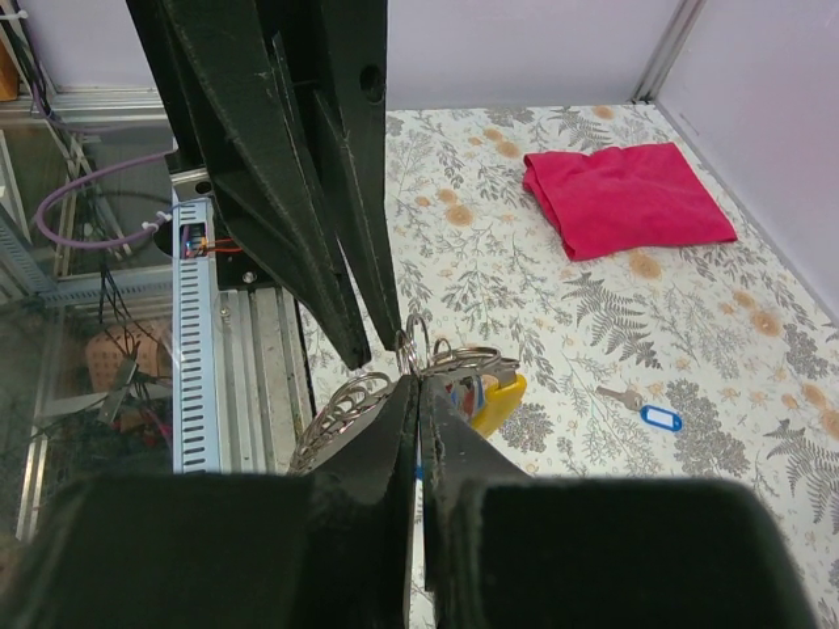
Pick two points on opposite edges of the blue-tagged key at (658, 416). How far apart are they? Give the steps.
Real span ≈ 4.9 cm
Opposite edges: (640, 412), (682, 423)
Span in pixels = √((682 − 640)² + (423 − 412)²) = 43 px
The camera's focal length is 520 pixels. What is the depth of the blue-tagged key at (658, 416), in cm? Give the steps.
Depth = focal length × real span ÷ span in pixels = 520 × 4.9 ÷ 43 = 59.3 cm
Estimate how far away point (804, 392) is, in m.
0.622
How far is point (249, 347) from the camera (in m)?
0.546
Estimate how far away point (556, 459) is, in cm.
52.5
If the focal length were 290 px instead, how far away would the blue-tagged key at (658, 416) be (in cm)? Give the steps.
Depth = focal length × real span ÷ span in pixels = 290 × 4.9 ÷ 43 = 33.0 cm
